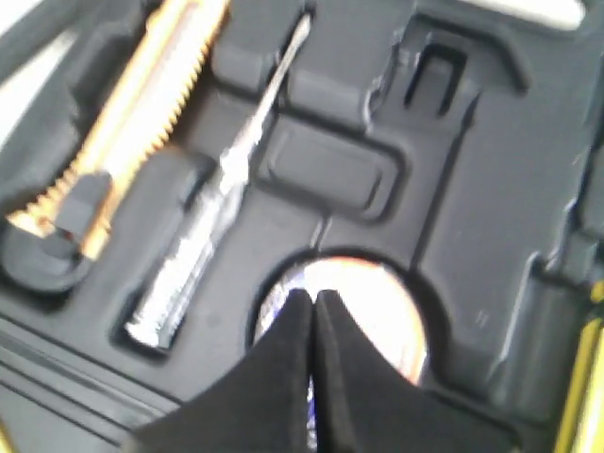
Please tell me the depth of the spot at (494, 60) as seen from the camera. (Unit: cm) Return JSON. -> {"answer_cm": 18.2}
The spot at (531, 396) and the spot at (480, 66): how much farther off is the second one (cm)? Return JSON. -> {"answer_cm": 3.2}
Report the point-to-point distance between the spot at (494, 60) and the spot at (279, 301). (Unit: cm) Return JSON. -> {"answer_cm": 12.4}
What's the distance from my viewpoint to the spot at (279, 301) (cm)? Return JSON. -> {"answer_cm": 14.9}
